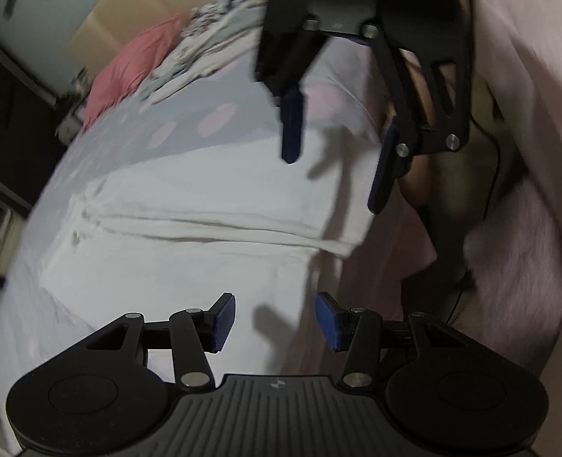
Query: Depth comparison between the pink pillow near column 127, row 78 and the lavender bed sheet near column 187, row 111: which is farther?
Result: the pink pillow
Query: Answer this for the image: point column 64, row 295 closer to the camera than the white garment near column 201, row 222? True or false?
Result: false
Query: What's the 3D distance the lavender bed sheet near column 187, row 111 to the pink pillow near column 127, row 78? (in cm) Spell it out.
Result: seventy-nine centimetres
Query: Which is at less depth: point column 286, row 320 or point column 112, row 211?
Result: point column 286, row 320
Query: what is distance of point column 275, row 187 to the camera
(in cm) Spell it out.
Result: twenty-four centimetres
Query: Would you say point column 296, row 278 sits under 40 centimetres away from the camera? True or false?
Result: true
